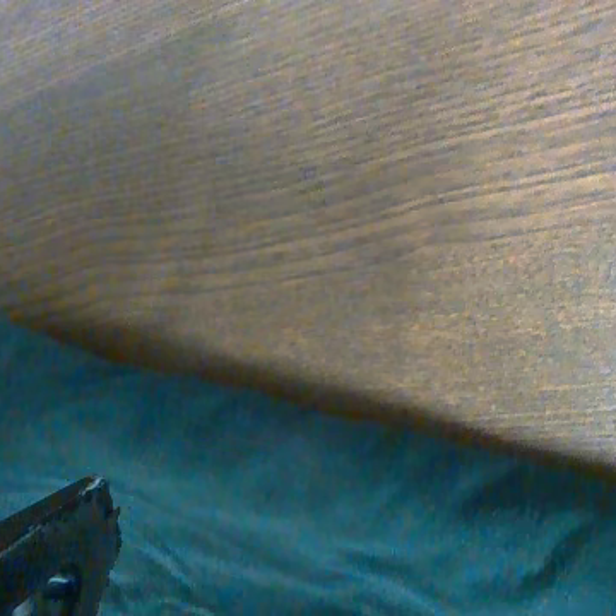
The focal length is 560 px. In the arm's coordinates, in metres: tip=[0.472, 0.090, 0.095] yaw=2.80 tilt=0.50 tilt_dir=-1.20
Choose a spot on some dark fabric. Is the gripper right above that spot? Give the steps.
Dark fabric: at (302, 512)
Going straight down, the gripper lands at: (478, 391)
Offset right in the image ≈ -0.062 m
Offset up in the image ≈ -0.049 m
Image right, in the arm's axes = (cos(yaw), sin(yaw)) = (cos(2.80), sin(2.80)) = (-0.942, 0.335)
Image up, in the arm's axes = (-sin(yaw), cos(yaw)) = (-0.335, -0.942)
Move = offset right × image right + offset up × image up = -0.062 × (-0.942, 0.335) + (-0.049) × (-0.335, -0.942) = (0.075, 0.025) m
Goal = tip + move = (0.472, 0.090) + (0.075, 0.025) = (0.547, 0.115) m
Distance to move = √(0.075² + 0.025²) = 0.079 m
Lined up (within 0.02 m)? 0.079 ≥ 0.02, so no
